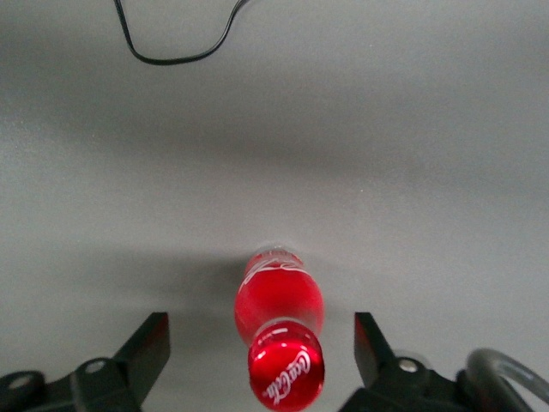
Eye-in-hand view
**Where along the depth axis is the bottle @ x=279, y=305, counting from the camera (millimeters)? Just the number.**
147

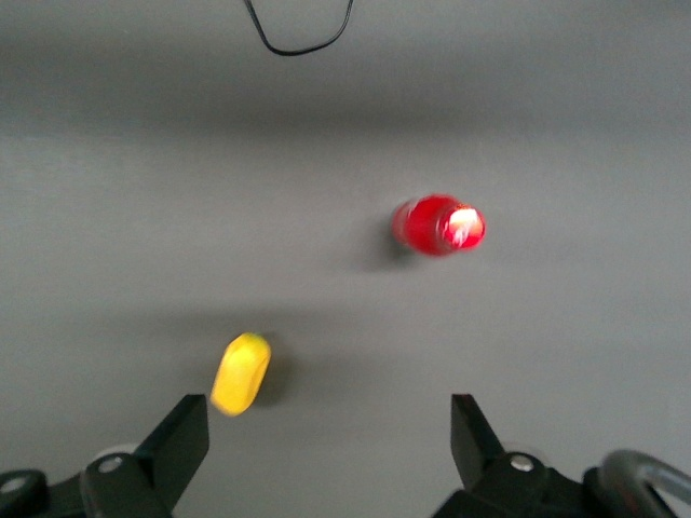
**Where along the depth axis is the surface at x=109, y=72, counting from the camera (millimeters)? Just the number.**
409

